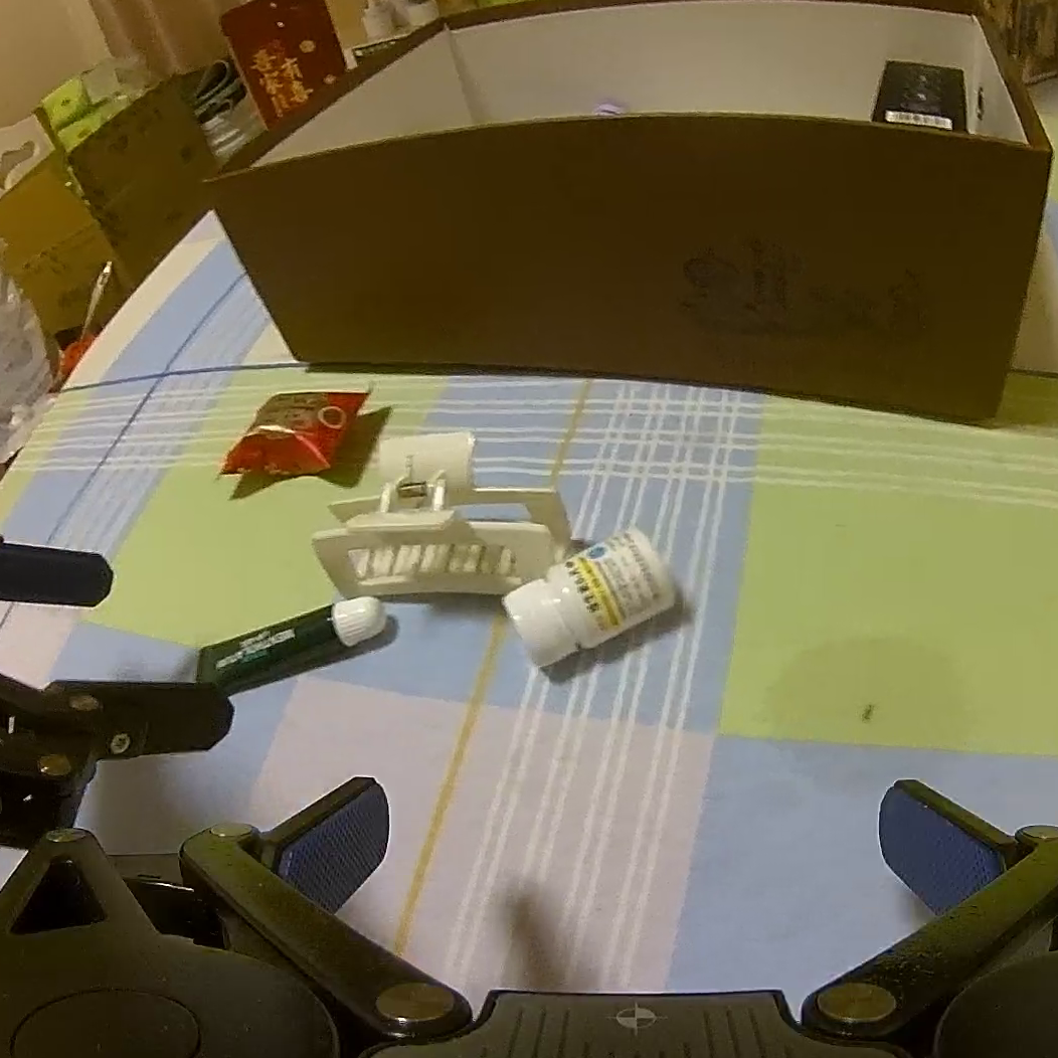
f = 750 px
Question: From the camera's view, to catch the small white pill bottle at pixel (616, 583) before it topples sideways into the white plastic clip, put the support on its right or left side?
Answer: left

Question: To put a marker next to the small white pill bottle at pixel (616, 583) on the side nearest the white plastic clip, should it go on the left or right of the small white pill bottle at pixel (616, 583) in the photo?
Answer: left

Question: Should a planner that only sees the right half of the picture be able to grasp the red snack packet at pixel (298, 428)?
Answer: no

